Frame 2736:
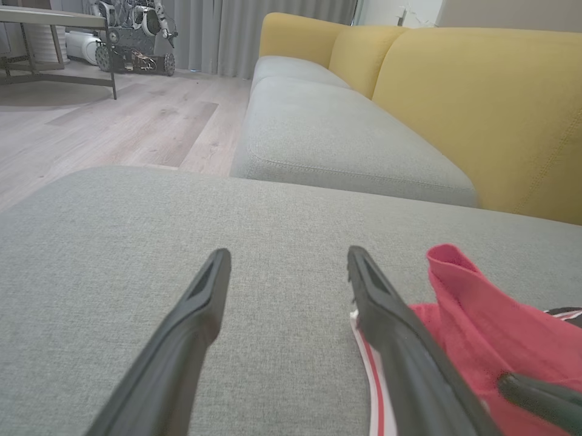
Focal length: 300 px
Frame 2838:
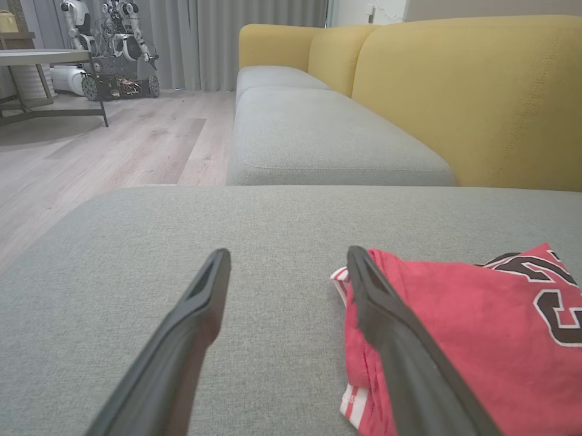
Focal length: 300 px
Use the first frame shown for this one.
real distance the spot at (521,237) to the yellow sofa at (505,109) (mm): 460
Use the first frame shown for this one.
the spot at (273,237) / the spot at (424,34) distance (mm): 1278
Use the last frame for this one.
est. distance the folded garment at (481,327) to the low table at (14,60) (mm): 2204
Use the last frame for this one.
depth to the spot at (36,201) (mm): 1122
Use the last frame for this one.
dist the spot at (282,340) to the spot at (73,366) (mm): 157
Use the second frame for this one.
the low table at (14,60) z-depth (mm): 1468
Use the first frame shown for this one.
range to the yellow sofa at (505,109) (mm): 698
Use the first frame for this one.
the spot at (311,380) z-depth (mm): 182
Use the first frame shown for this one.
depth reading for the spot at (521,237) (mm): 393
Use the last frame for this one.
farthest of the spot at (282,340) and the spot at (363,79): spot at (363,79)
